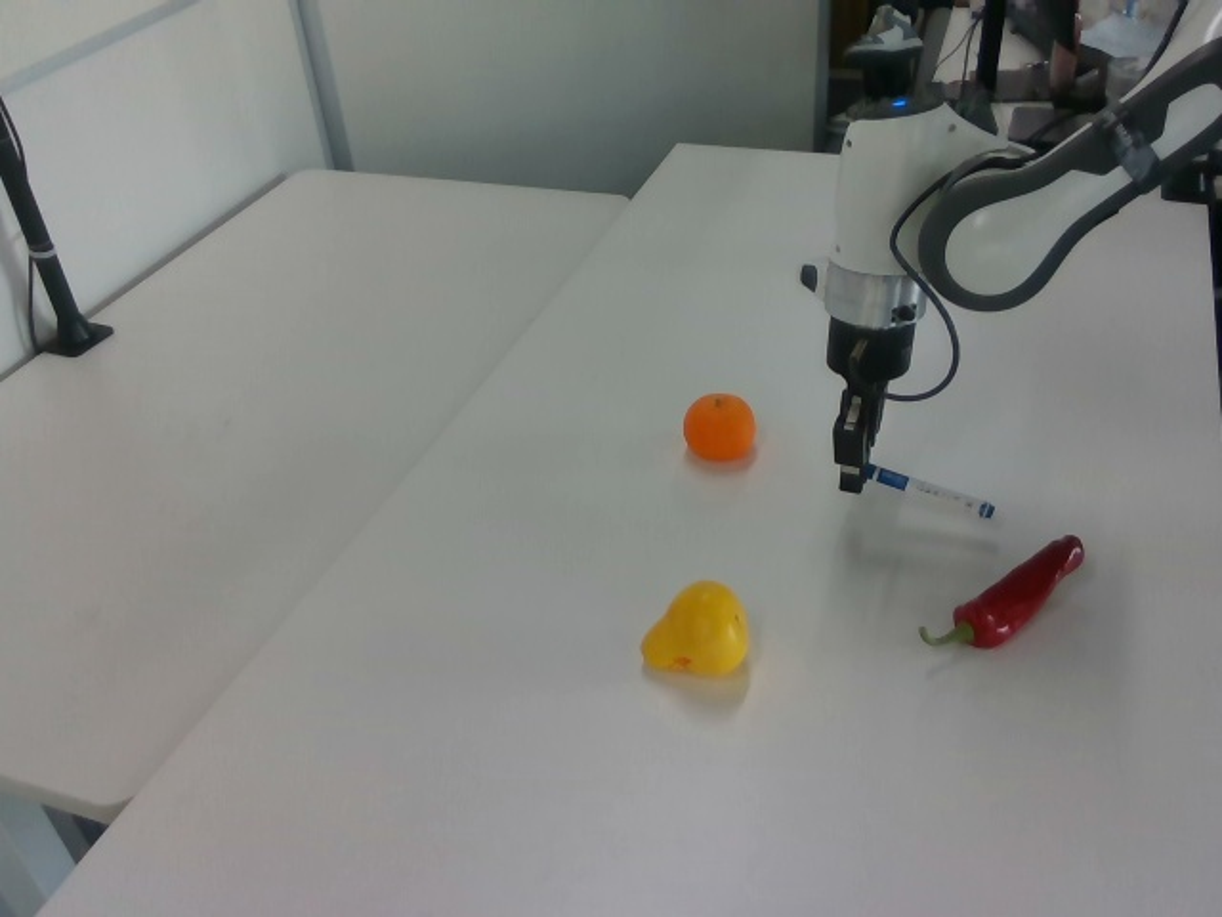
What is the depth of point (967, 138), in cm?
91.6
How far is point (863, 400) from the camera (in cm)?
102.2
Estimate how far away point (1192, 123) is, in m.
0.785
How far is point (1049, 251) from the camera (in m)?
0.835
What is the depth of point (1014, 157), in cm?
90.0
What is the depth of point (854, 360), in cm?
101.1
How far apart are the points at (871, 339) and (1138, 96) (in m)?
0.284
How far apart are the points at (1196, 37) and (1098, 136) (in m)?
0.087
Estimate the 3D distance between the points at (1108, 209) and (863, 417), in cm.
28.6
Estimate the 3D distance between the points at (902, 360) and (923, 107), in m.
0.215
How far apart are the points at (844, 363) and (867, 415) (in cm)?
5.3
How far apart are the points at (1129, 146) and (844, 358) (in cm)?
29.4
